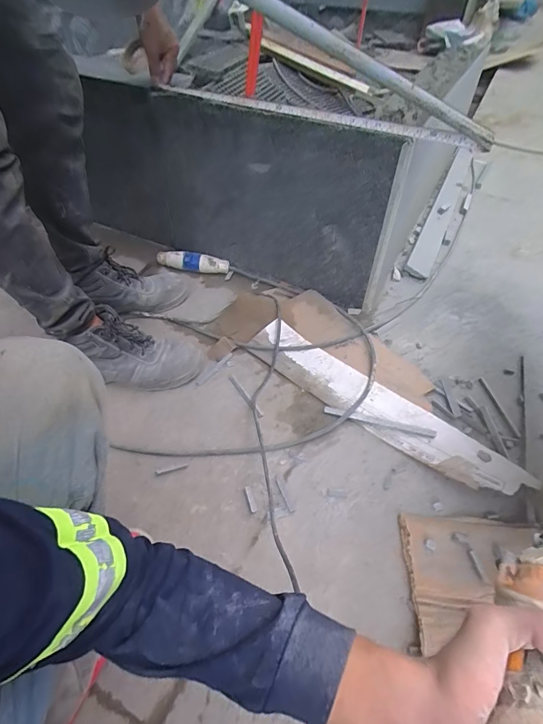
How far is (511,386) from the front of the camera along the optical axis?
835 millimetres

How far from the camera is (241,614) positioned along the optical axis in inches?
10.80

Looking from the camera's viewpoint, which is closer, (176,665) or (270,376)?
(176,665)

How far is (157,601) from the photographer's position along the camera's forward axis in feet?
0.924

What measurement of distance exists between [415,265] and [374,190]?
0.411 m

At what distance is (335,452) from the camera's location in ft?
2.354

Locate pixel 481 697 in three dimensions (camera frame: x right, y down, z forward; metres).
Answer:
(0.113, 0.181, 0.210)

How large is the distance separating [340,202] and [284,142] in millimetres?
167

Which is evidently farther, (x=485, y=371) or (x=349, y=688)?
(x=485, y=371)

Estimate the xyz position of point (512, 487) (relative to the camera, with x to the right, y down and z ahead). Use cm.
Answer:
(39.3, 20.5, 63.7)

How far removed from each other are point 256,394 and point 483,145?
1.974 ft

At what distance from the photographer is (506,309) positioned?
41.15 inches

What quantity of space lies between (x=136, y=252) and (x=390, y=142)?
0.747 m

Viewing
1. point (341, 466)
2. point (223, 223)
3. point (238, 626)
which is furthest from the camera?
point (223, 223)

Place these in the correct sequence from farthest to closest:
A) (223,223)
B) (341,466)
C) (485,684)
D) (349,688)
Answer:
(223,223)
(341,466)
(349,688)
(485,684)

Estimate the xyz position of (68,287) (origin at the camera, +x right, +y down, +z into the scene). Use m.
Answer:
(-0.340, -0.126, 0.654)

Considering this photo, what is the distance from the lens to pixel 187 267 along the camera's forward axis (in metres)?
1.054

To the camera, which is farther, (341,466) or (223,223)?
(223,223)

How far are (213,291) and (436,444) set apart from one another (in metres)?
0.659

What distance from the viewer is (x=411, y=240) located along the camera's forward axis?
1.241m

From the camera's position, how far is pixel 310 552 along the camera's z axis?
0.598 metres

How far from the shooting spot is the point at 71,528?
0.846 feet

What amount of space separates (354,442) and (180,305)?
0.533m
